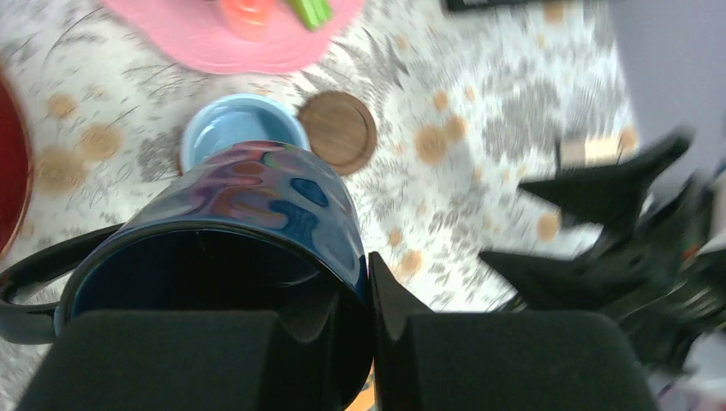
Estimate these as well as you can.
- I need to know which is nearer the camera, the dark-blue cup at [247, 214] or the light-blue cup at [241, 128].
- Looks like the dark-blue cup.
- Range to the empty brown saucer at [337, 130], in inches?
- Maybe 15.4 inches.
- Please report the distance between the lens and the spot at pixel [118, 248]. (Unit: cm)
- The camera is 9.3 centimetres from the spot at pixel [118, 248].
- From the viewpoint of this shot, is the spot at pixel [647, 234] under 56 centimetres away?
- Yes.
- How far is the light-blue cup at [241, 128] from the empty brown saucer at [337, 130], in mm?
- Approximately 99 millimetres.
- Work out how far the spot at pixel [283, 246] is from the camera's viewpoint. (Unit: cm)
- About 9.3 centimetres from the camera.
